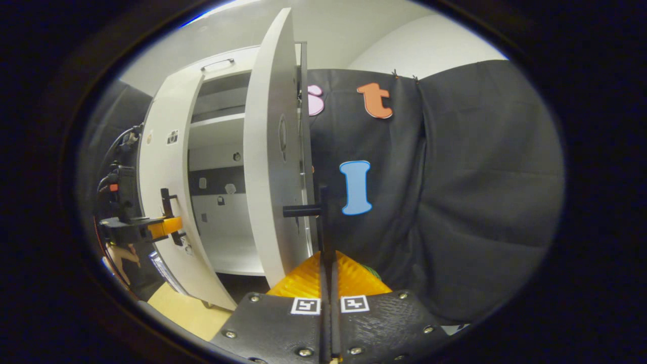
depth of the surface at (357, 153) relative to the surface at (214, 249), how much more
About 279 millimeters.
Could you estimate how far the black cloth wall at (455, 201) is from the camera?
About 564 millimeters.
How far is the surface at (392, 211) from me, looking through this camera?
About 754 millimeters.
What depth does the camera see the surface at (194, 186) at?
About 514 millimeters.
Are the camera and the surface at (454, 205) less than 300 millimeters apart? (Y/N)
N.
Camera-to-surface at (217, 221) range?
About 551 millimeters.
Give me the depth of the surface at (437, 123).
About 649 millimeters.
